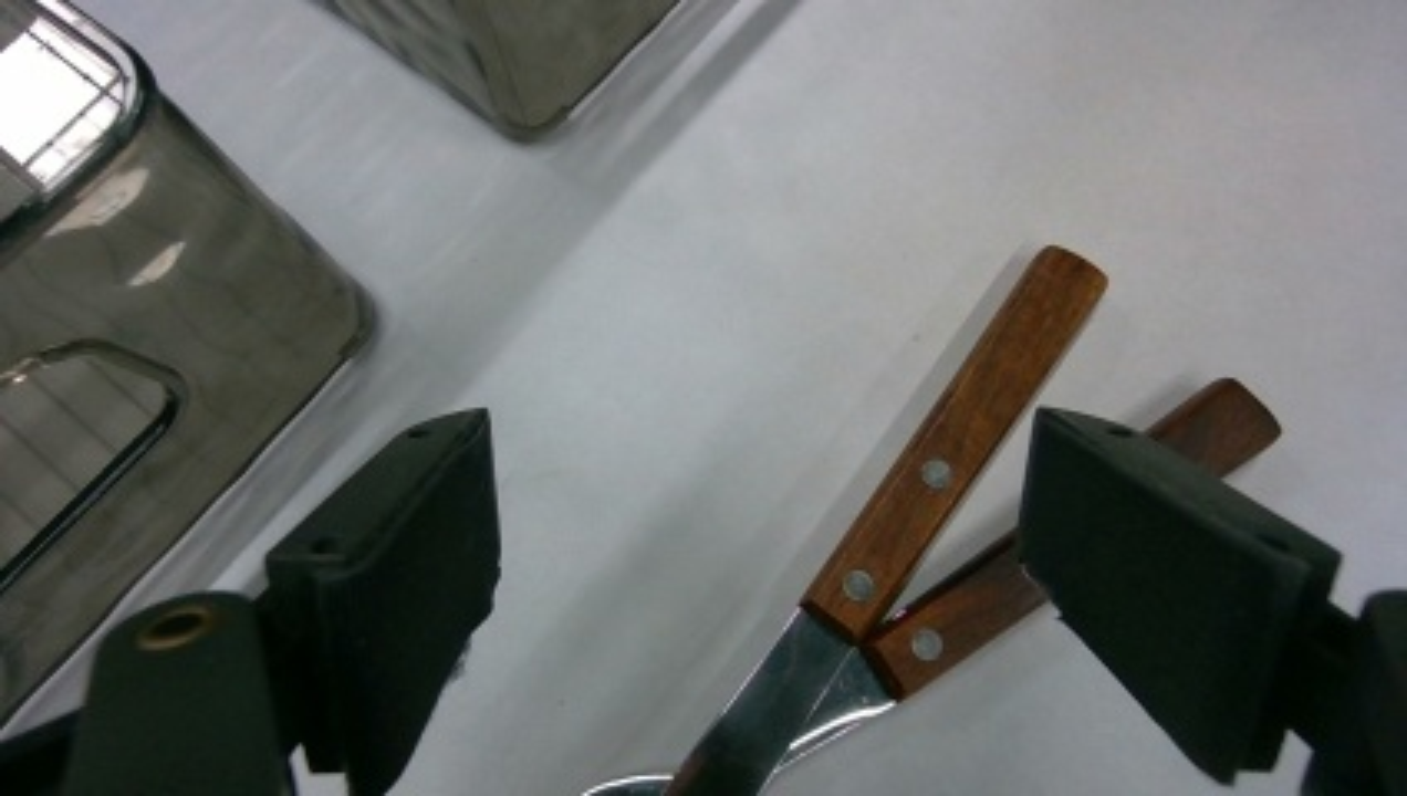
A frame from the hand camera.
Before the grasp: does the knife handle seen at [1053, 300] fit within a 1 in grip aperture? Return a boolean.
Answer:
true
